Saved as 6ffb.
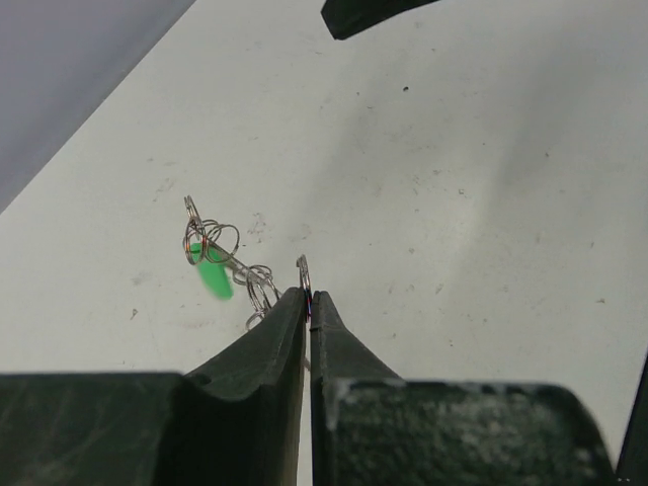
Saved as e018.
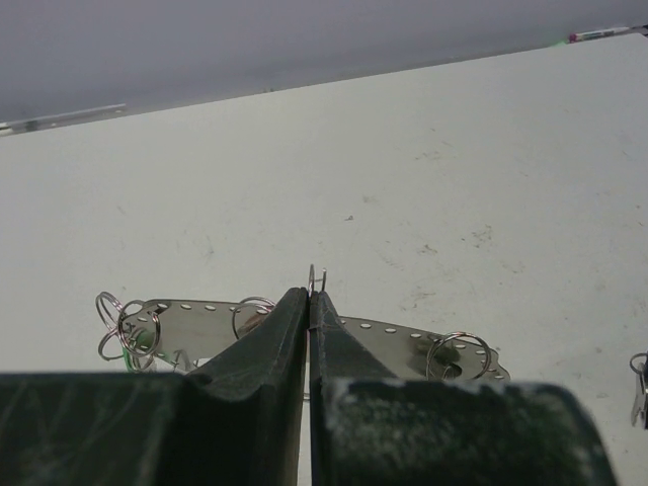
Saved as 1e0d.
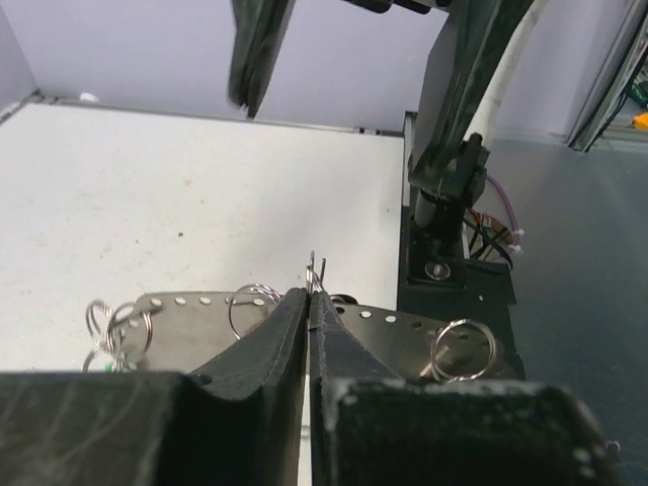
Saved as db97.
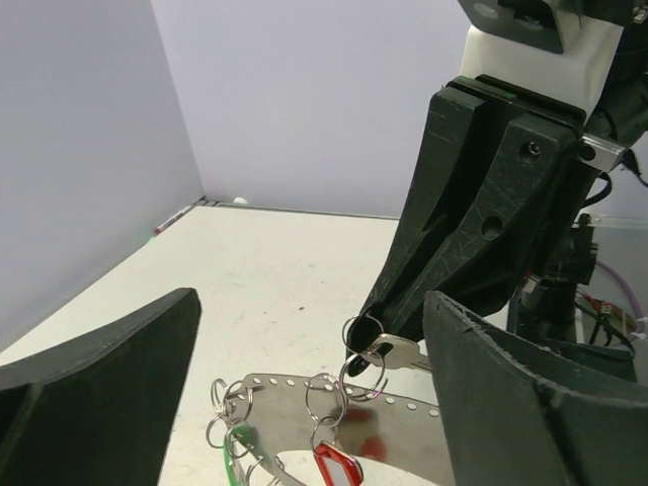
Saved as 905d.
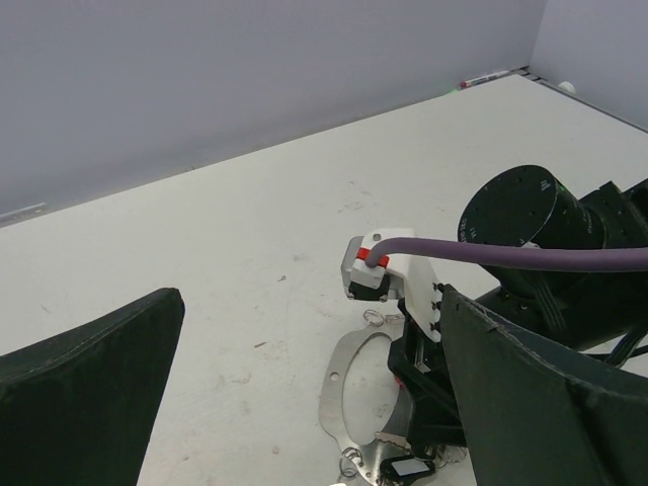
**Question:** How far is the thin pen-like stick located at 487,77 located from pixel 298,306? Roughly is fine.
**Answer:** ~71 centimeters

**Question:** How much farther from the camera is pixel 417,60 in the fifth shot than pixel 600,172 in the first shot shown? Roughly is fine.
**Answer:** 43 centimeters

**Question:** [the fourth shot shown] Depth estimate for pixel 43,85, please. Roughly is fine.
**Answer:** ~72 centimeters

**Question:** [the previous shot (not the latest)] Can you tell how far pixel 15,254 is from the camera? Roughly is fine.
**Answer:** ~71 centimeters

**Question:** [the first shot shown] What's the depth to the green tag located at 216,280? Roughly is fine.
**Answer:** ~44 centimeters

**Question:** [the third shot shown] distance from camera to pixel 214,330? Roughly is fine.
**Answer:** ~19 centimeters

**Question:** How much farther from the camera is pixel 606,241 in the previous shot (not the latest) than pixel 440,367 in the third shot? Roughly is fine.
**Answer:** 54 centimeters

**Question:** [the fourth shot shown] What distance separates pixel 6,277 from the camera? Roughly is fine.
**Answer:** ~70 centimeters

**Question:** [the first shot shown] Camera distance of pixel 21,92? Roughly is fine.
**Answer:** ~58 centimeters

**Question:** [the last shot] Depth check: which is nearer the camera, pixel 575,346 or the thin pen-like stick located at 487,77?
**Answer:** pixel 575,346

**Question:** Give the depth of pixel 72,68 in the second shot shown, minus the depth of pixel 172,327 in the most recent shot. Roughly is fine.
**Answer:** 48 centimeters

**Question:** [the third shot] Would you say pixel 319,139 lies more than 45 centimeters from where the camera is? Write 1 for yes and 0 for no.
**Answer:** 1

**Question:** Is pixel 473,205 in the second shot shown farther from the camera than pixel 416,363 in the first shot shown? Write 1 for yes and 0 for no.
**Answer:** 1

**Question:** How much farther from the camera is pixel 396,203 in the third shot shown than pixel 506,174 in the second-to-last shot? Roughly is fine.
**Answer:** 47 centimeters

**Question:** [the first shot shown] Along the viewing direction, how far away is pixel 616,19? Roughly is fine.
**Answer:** ~49 centimeters

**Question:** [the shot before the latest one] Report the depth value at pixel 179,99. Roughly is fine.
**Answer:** ~102 centimeters

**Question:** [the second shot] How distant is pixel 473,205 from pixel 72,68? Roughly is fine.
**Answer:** ~58 centimeters

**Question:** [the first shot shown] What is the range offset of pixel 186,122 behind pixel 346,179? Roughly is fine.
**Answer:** ~11 centimeters

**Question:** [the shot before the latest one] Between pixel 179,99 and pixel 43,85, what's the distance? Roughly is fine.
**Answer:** ~33 centimeters

